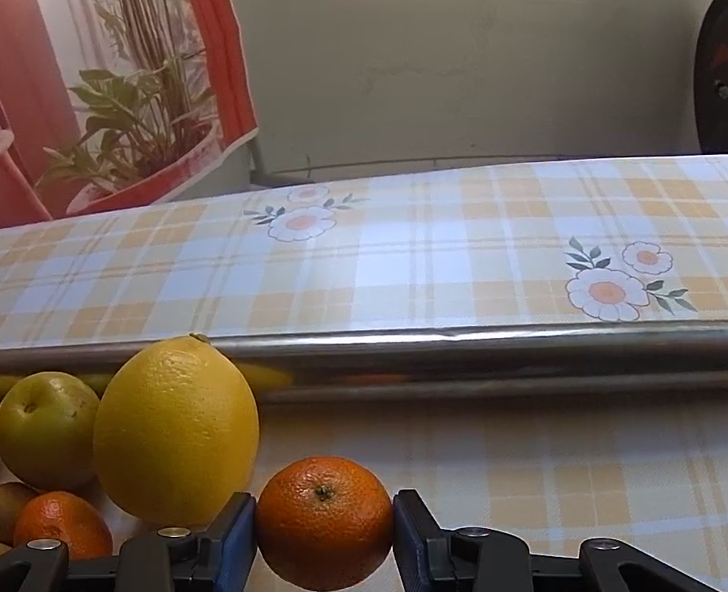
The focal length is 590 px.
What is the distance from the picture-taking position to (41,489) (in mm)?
194

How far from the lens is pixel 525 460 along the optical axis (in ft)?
0.656

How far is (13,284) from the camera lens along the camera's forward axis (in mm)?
341

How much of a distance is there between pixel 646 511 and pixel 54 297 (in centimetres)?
32.4

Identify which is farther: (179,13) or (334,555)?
(179,13)

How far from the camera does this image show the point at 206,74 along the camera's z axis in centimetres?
102.7

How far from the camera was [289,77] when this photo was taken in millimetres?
1242

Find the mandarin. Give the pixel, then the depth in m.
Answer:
(325, 521), 0.122 m

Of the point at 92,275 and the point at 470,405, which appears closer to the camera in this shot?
the point at 470,405

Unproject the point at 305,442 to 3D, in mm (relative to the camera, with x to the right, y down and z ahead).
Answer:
(-22, 55, 219)

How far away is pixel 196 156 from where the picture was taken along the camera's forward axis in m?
1.059

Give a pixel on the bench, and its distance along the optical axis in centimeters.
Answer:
(672, 487), 18.2 centimeters

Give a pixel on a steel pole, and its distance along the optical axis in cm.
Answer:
(552, 351), 20.6 cm

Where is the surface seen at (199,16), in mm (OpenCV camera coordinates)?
(-286, -516, 974)

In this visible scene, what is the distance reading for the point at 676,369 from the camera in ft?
0.659

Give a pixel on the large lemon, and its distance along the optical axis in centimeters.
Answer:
(177,431), 17.0 centimeters

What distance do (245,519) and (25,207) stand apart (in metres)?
0.859

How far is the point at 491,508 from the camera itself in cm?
18.8

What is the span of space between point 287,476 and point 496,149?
131.9 cm

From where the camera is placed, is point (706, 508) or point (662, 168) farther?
point (662, 168)

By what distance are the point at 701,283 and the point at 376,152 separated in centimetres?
115.7
